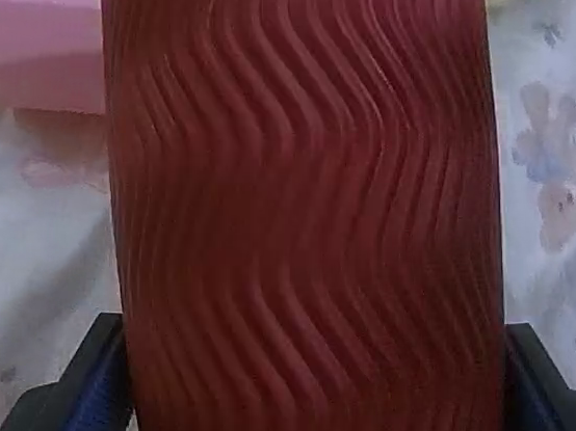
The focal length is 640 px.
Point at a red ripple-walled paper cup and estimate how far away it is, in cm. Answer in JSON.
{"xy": [304, 230], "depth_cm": 8.5}
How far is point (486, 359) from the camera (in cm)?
9.5
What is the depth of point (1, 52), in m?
0.20
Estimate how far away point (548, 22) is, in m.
0.30
